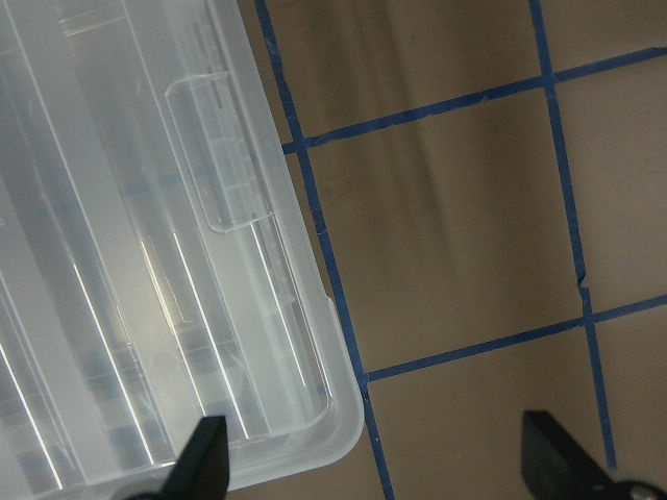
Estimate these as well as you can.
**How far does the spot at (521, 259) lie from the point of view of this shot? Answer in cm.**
47.2 centimeters

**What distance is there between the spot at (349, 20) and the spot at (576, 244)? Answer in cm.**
30.3 centimeters

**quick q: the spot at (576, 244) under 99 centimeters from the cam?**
Yes

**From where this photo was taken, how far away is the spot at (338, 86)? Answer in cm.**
43.8 centimeters

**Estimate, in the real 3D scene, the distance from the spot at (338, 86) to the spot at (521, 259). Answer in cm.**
24.2 centimeters

